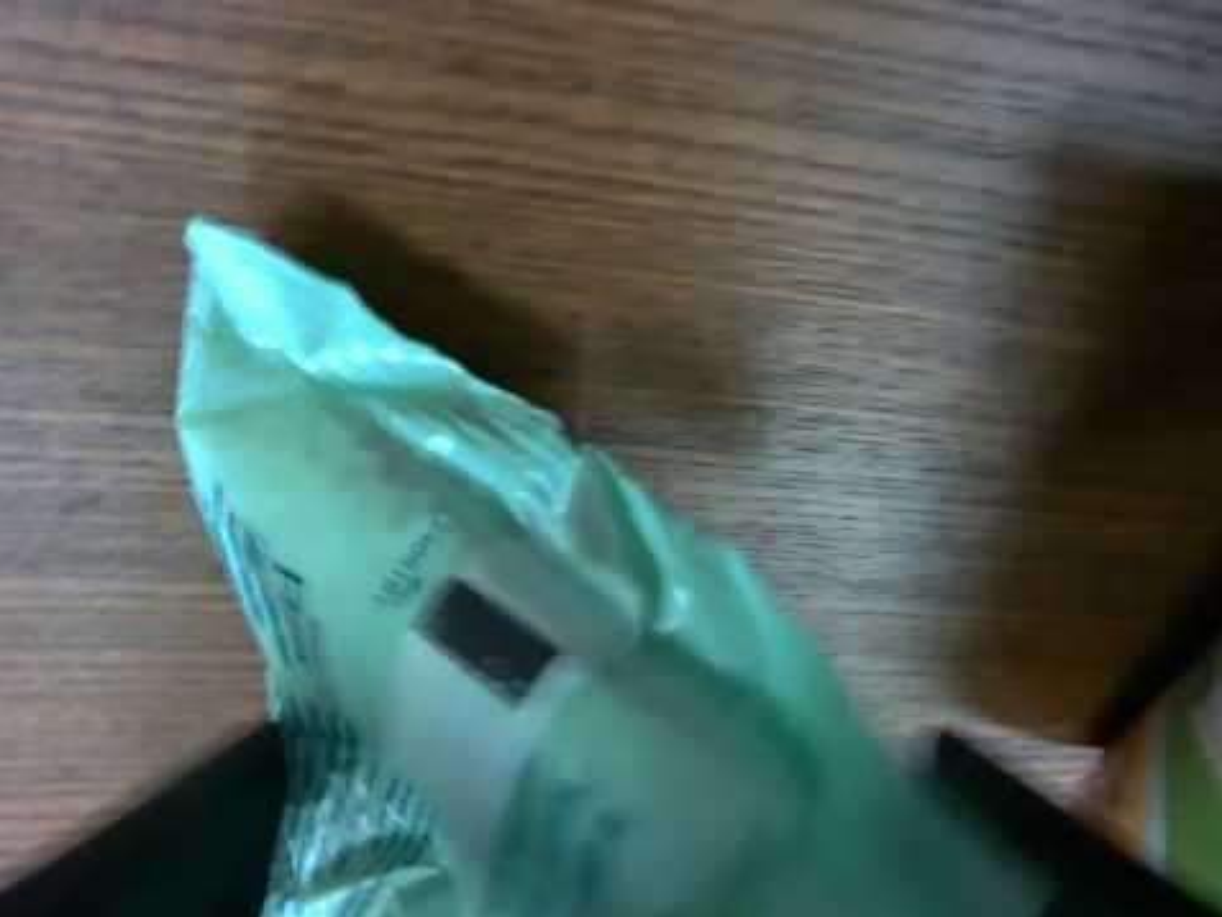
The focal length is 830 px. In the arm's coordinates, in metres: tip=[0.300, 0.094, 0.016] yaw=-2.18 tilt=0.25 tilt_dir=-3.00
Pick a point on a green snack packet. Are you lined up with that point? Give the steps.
Green snack packet: pixel (587, 751)
Where the gripper would land: (570, 598)
Error right in the picture ≈ -0.003 m
Error up in the picture ≈ 0.020 m (as if seen from straight overhead; perspective puts the point's pixel below the landing spot)
Picture right, in the arm's axes = (cos(yaw), sin(yaw)) = (cos(-2.18), sin(-2.18)) = (-0.572, -0.820)
Picture up, in the arm's axes = (-sin(yaw), cos(yaw)) = (0.820, -0.572)
Move = error right × picture right + error up × picture up = -0.003 × (-0.572, -0.820) + 0.020 × (0.820, -0.572) = (0.018, -0.009) m
Target = tip + move = (0.300, 0.094) + (0.018, -0.009) = (0.318, 0.085) m
Length of the move = √(0.018² + (-0.009)²) = 0.02012 m
Lined up (within 0.02 m)? 0.02012 ≥ 0.02, so no
